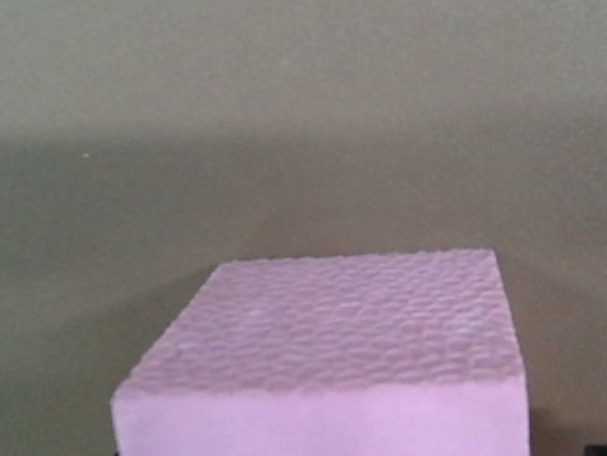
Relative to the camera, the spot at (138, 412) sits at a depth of 11.3 cm.
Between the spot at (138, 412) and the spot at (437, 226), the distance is 7.5 cm.
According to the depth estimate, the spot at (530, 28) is 14.4 cm from the camera.
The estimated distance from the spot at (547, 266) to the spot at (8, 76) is 12.2 cm.
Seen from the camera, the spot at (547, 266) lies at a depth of 15.8 cm.
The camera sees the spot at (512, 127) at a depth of 15.1 cm.
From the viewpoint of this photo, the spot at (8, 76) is 16.8 cm away.
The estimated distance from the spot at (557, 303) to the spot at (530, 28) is 6.0 cm.
